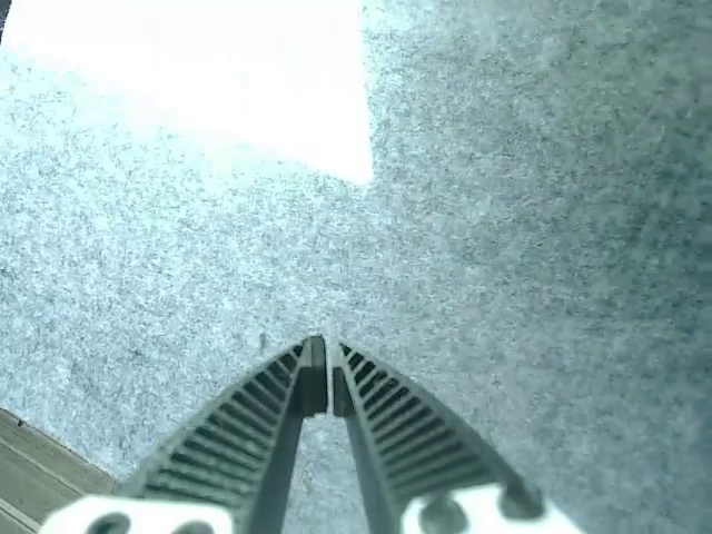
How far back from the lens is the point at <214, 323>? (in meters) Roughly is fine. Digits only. 0.28
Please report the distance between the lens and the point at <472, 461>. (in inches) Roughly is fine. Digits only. 3
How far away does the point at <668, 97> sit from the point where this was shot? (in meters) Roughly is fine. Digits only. 0.22
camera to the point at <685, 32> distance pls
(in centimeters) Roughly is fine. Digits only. 21
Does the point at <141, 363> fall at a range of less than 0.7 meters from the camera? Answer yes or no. Yes
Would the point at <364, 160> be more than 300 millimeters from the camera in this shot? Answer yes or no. No
